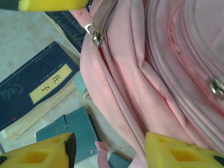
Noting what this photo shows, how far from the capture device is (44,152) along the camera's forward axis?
0.07 m

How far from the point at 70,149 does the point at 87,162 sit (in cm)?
19.6

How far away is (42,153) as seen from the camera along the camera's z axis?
7.1cm

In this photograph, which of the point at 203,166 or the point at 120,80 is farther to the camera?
the point at 120,80

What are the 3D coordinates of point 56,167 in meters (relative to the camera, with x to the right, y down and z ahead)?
(-0.024, 0.036, 0.066)

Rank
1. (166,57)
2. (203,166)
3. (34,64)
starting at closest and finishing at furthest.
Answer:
1. (203,166)
2. (166,57)
3. (34,64)

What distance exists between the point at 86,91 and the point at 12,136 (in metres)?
0.16

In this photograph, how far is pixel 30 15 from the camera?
1.362ft

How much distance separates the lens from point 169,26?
0.453 feet

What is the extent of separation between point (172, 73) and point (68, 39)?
0.28 metres

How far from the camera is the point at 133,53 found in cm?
11.7

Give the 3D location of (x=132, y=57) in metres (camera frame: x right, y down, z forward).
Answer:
(0.015, -0.020, 0.117)

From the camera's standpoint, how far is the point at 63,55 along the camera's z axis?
326mm

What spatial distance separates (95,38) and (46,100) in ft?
0.65

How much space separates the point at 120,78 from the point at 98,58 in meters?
0.03

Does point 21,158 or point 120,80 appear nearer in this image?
point 21,158

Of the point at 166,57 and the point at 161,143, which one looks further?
the point at 166,57

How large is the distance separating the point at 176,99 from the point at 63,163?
0.09 m

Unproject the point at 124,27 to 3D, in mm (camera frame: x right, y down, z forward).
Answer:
(10, -44, 119)

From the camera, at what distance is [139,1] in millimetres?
120

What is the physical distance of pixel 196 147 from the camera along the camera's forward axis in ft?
0.24

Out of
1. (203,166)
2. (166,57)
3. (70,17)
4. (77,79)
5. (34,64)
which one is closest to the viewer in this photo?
(203,166)

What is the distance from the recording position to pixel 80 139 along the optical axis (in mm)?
259
